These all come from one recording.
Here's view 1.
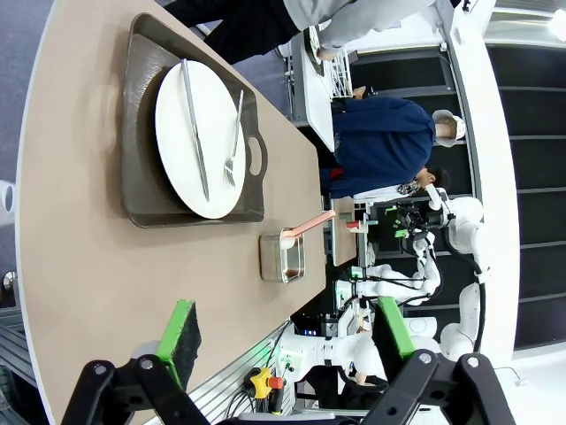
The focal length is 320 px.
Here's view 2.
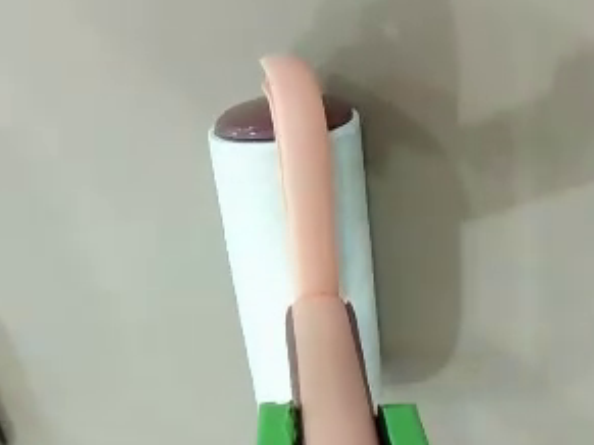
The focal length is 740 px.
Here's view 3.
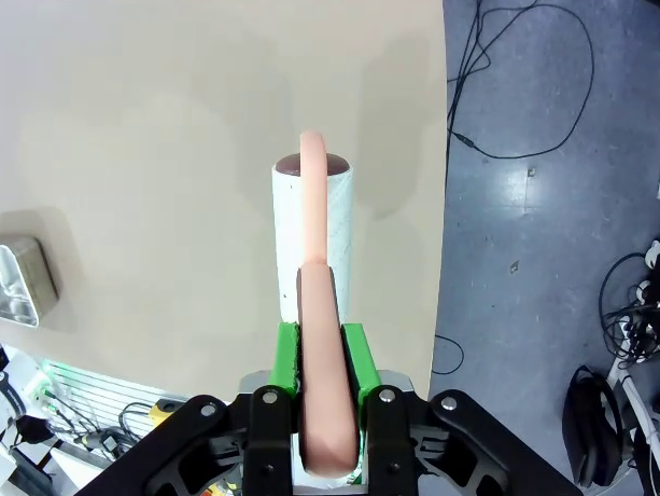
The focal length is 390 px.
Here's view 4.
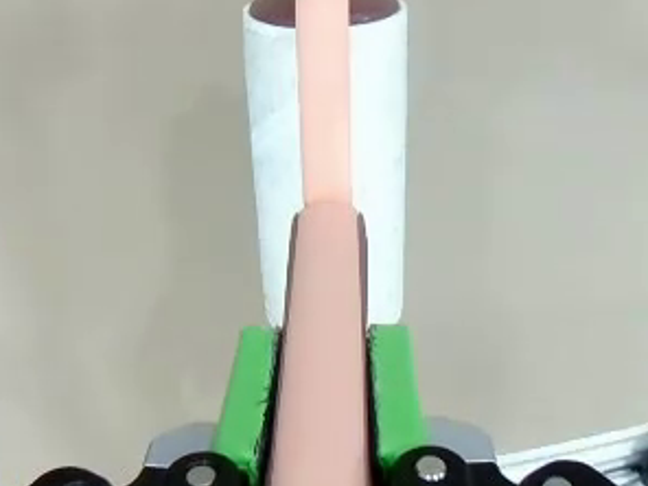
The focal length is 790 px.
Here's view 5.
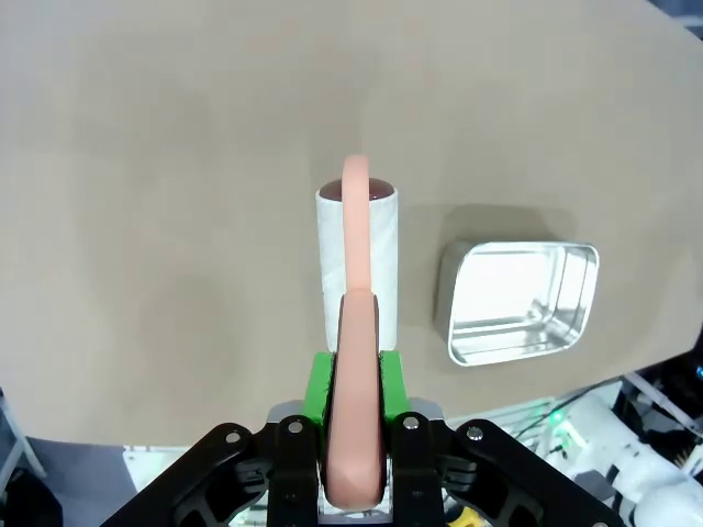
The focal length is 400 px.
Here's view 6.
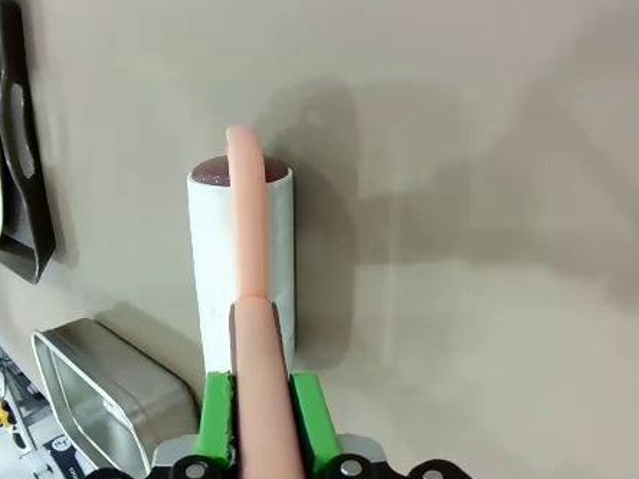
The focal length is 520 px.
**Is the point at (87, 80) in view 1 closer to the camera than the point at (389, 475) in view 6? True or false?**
False

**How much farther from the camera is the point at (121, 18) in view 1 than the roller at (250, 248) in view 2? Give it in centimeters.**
12.8 cm

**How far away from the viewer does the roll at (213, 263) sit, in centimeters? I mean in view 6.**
20.0 cm

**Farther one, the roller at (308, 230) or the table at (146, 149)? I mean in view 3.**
The table

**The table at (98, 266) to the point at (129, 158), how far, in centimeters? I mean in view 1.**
13.6 cm

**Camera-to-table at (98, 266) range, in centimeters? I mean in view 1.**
30.8 cm

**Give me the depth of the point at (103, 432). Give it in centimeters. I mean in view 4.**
40.4 cm

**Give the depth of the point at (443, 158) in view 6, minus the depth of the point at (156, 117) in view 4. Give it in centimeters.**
-14.5 cm

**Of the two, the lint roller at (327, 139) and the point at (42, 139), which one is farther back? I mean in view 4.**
The point at (42, 139)

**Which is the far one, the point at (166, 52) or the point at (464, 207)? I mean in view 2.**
The point at (166, 52)

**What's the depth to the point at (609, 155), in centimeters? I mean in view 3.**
104.6 cm

